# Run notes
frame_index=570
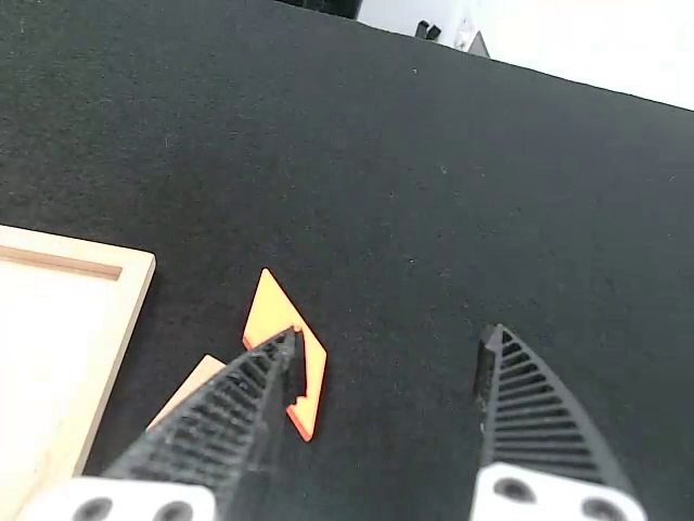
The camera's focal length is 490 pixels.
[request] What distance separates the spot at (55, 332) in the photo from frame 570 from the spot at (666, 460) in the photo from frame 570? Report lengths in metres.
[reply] Close to 0.248m.
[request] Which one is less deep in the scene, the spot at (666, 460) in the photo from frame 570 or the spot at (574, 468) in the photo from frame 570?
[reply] The spot at (574, 468) in the photo from frame 570 is closer.
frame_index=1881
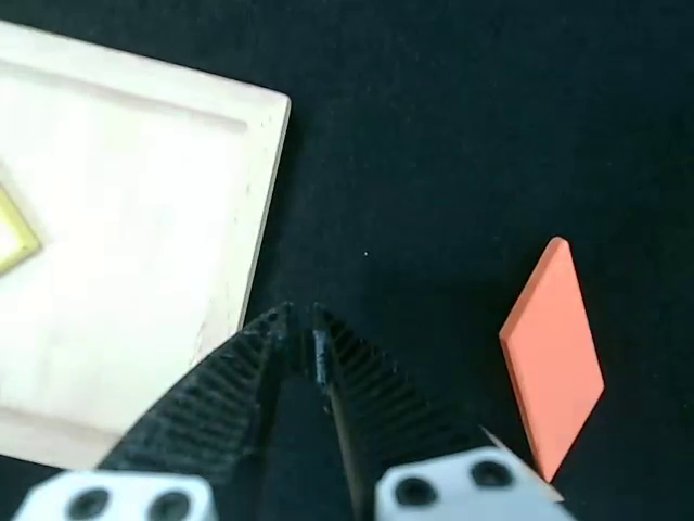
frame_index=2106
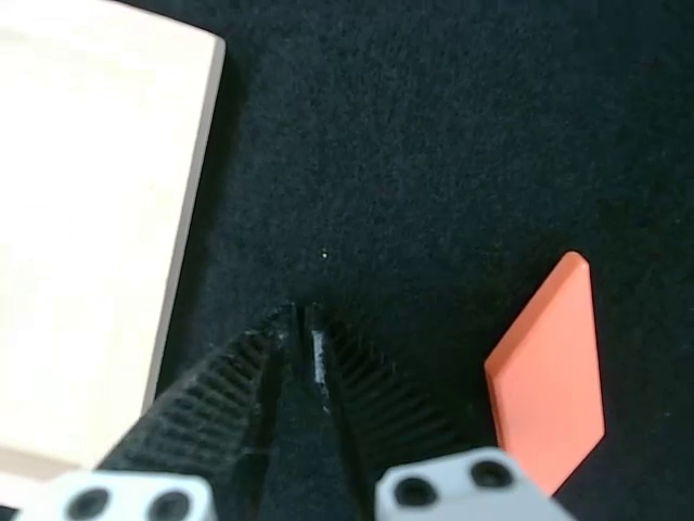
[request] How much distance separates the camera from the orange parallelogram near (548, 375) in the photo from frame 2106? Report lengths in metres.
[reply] It's roughly 0.114m from the lens.
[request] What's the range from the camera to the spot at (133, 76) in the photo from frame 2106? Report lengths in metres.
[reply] The camera is 0.104m from the spot at (133, 76) in the photo from frame 2106.
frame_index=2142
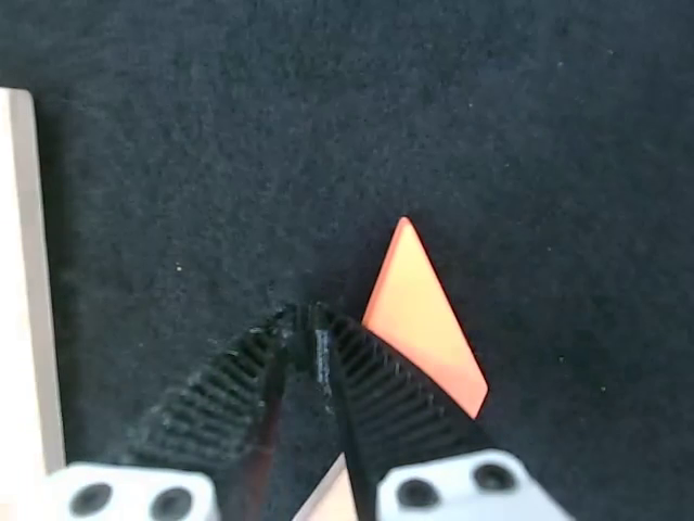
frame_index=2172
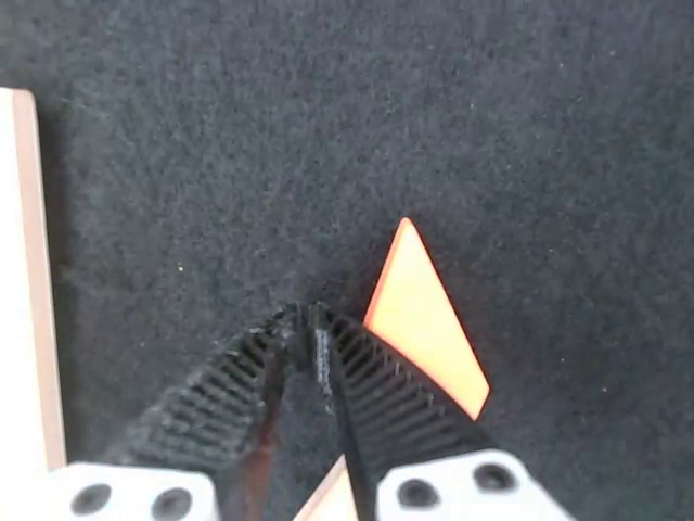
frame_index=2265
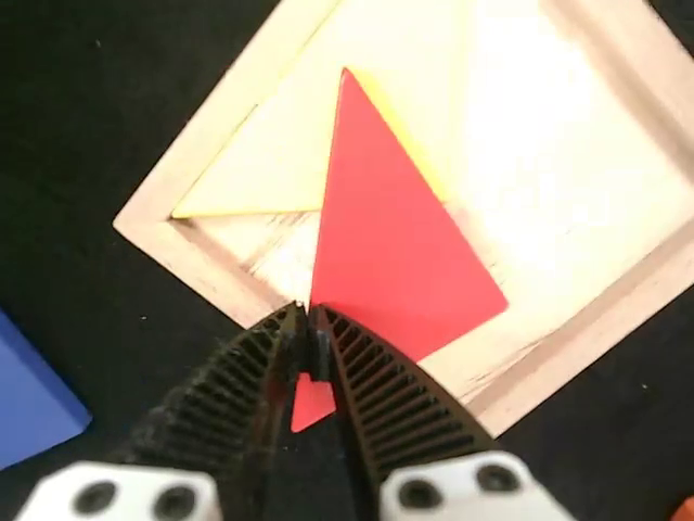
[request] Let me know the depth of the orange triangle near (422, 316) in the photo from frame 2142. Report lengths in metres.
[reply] Its depth is about 0.115m.
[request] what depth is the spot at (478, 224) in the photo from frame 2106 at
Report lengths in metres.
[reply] It's 0.115m away.
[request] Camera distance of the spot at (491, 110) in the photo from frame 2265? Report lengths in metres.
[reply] 0.122m, roughly.
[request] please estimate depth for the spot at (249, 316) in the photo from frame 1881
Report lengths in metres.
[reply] The camera is 0.153m from the spot at (249, 316) in the photo from frame 1881.
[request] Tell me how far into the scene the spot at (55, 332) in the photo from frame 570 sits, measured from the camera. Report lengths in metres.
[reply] Looks like 0.184m.
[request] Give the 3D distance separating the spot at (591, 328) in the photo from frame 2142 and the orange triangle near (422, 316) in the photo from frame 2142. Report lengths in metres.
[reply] About 0.046m.
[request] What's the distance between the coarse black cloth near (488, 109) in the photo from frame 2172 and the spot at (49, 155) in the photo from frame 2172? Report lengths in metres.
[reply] Somewhere around 0.103m.
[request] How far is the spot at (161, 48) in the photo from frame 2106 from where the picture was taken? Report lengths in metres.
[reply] 0.102m.
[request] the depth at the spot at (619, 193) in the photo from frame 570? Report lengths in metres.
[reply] I'd estimate 0.303m.
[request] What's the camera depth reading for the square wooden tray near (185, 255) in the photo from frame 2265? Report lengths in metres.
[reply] I'd estimate 0.132m.
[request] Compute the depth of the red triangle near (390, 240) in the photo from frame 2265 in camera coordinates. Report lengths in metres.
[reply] Maybe 0.127m.
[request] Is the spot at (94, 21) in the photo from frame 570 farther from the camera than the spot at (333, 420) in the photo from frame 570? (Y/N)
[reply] Y
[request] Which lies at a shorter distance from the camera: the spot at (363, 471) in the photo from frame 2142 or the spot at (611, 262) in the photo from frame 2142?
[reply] The spot at (363, 471) in the photo from frame 2142 is closer.
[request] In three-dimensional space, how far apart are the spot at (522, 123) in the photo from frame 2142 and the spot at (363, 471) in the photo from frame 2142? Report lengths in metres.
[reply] Looks like 0.083m.
